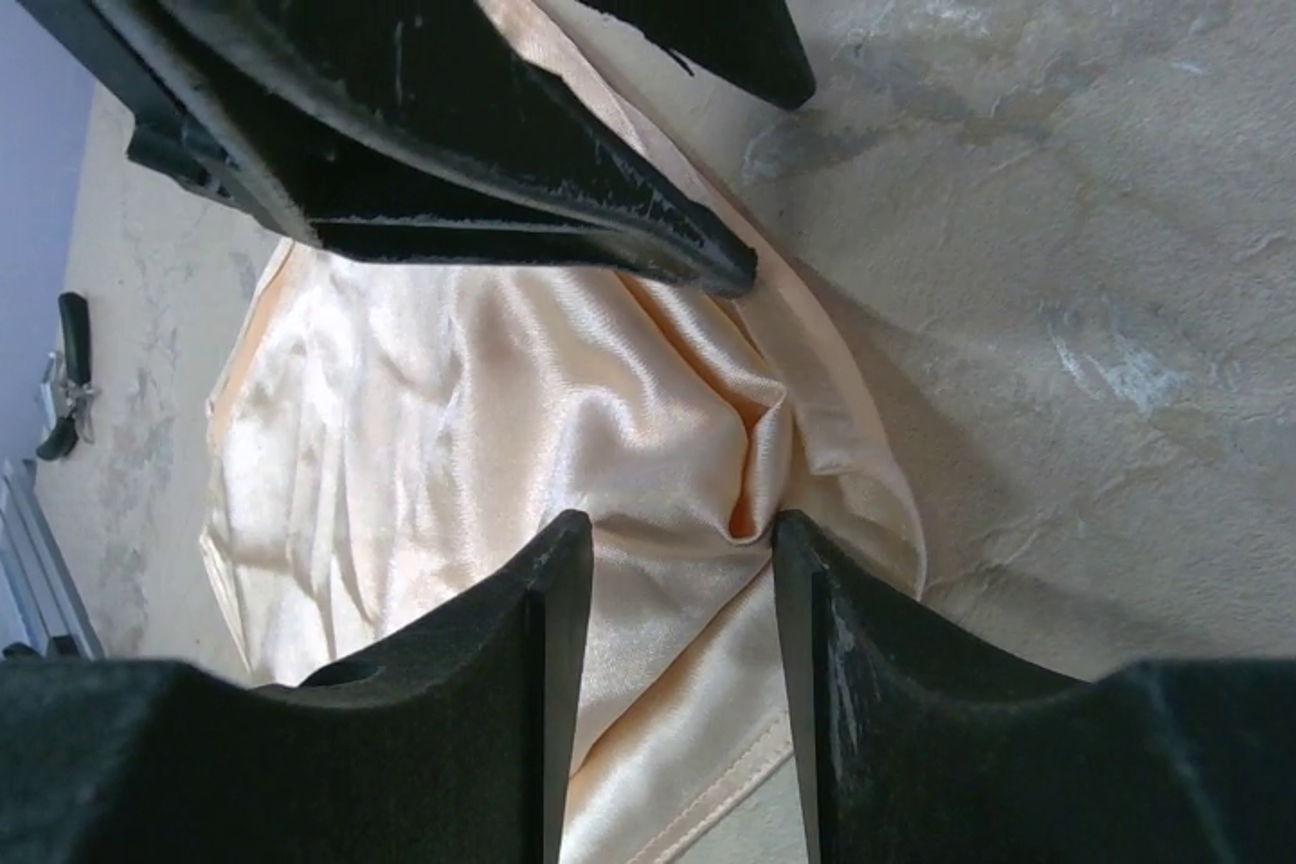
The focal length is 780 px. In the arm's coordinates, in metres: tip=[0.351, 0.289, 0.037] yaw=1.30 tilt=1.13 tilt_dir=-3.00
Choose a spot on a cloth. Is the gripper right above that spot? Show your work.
Cloth: pixel (449, 400)
Going straight down, the gripper lands at: (692, 524)
Gap right in the image: about -0.074 m
Gap up in the image: about 0.030 m
Image right, in the arm's axes = (cos(yaw), sin(yaw)) = (cos(1.30), sin(1.30)) = (0.267, 0.964)
Image up, in the arm's axes = (-sin(yaw), cos(yaw)) = (-0.964, 0.267)
Move = gap right * image right + gap up * image up = -0.074 * (0.267, 0.964) + 0.030 * (-0.964, 0.267) = (-0.049, -0.063) m
Goal = tip + move = (0.351, 0.289) + (-0.049, -0.063) = (0.302, 0.226) m
Length of the move = sqrt((-0.049)^2 + (-0.063)^2) = 0.080 m
Lined up (within 0.02 m)? 0.080 >= 0.02, so no
